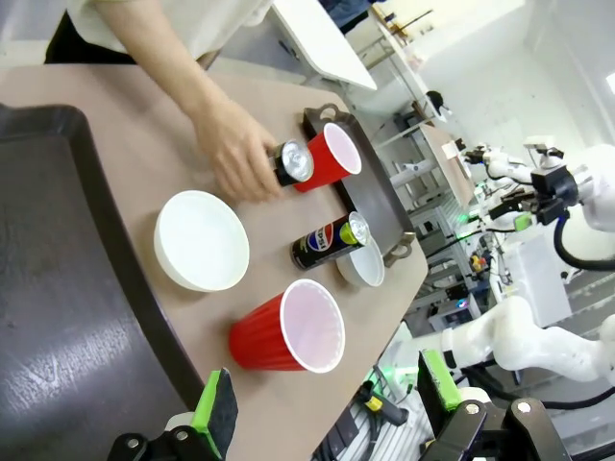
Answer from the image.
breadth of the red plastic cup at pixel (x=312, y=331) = 119 mm
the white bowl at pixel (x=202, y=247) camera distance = 346 mm
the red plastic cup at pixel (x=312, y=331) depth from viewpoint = 386 mm
